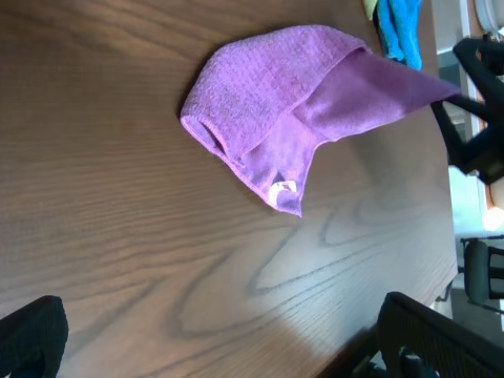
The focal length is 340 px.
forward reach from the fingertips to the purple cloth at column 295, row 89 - 11.2 in
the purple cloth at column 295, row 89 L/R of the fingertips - right
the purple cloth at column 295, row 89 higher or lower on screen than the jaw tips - higher
